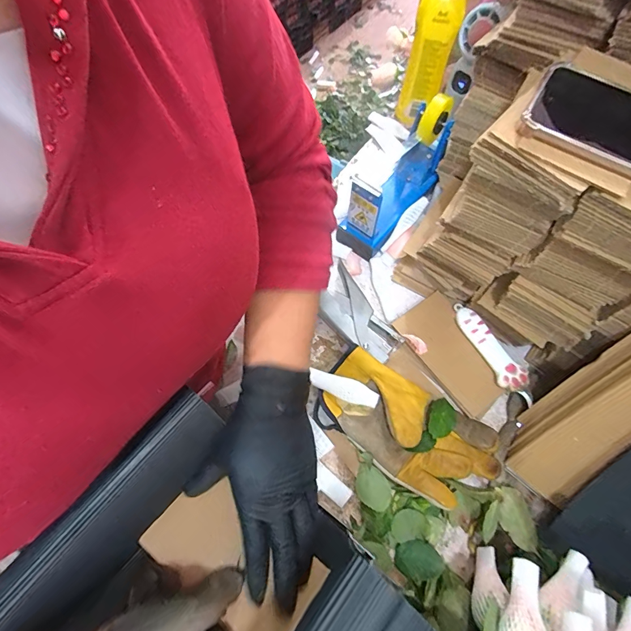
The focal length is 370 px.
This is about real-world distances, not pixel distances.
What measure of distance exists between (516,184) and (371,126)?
1.333 feet

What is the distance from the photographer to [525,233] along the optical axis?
0.338 meters

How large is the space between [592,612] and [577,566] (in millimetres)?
45

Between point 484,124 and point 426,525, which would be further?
point 484,124

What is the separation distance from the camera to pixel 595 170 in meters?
0.268

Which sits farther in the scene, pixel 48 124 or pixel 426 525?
pixel 426 525

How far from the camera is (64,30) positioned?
5.23 inches

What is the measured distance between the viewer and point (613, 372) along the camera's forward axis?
323mm

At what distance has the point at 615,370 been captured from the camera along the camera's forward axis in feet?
1.055

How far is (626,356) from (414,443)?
7.97 inches

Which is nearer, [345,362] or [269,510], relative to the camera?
[269,510]

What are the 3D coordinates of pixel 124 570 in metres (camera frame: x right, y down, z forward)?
(-0.150, 0.200, 0.292)

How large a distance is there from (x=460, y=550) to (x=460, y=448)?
98mm

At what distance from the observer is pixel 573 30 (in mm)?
333

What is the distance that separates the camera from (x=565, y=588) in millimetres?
297

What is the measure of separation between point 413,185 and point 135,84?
0.456 meters

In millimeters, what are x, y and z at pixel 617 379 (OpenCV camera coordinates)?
(258, 54, 317)

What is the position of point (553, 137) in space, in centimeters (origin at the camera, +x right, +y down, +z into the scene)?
(17.3, -12.9, 27.0)

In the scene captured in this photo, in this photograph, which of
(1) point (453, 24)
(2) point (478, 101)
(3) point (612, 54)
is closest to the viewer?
(3) point (612, 54)

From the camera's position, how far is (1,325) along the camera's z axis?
0.138 metres

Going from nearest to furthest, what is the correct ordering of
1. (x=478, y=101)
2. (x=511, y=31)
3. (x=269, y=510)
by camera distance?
(x=269, y=510) < (x=511, y=31) < (x=478, y=101)

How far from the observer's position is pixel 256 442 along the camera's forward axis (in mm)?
291

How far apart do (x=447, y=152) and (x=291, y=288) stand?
353 mm
